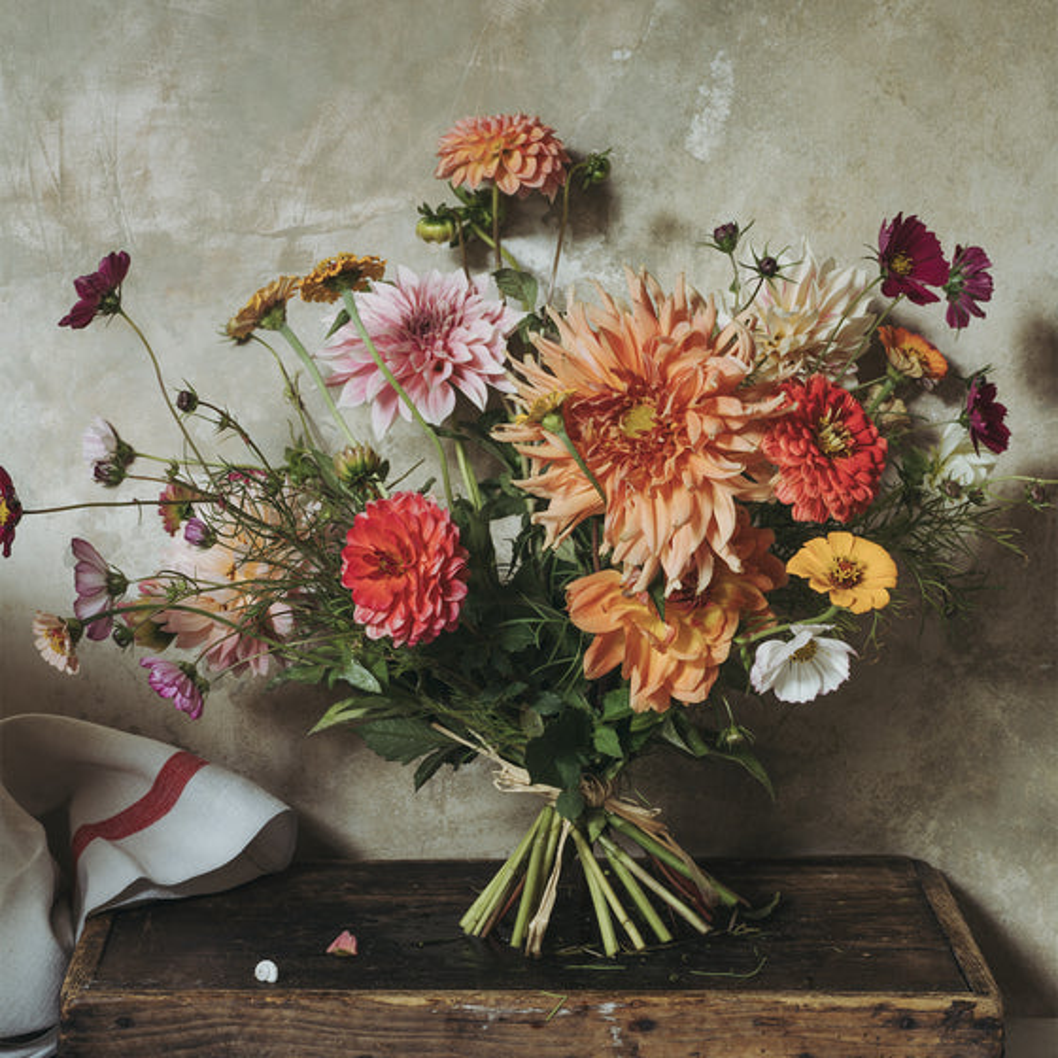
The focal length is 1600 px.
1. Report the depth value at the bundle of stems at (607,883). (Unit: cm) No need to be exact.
105 cm or so.
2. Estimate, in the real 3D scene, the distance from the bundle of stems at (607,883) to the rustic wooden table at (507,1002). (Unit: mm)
Around 107 mm, point to point.
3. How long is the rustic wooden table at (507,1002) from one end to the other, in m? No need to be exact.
0.58 m or so.
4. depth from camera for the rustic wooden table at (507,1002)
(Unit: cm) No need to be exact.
Roughly 98 cm.
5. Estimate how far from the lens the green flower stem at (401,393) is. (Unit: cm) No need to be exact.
98 cm from the camera.
